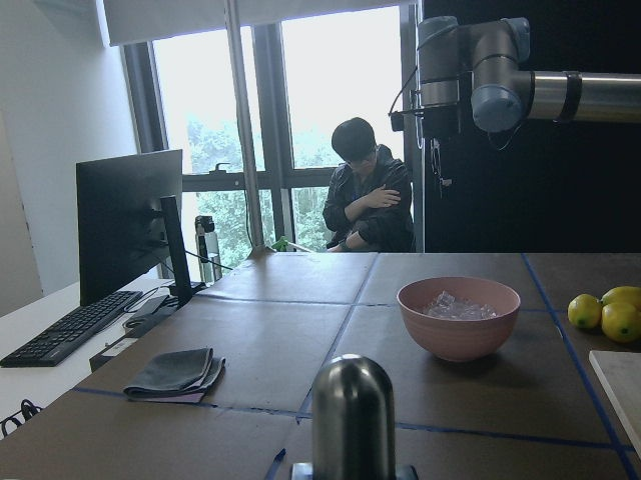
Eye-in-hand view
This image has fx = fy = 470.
- the spot at pixel <263, 453> z distance from camera (m): 0.582
- distance camera to the spot at pixel <101, 222> (m): 1.046
- depth of the spot at pixel <281, 287> (m): 1.174
- direct distance the spot at pixel <263, 453>–the spot at pixel <281, 287> (m): 0.612
- the spot at pixel <376, 283> depth estimate (m): 1.155
- 3D distance between the spot at pixel <376, 283> and the spot at pixel <106, 178> (m): 0.675
- Euclidean distance the spot at pixel <381, 445> to the spot at pixel <101, 222> (m): 1.042
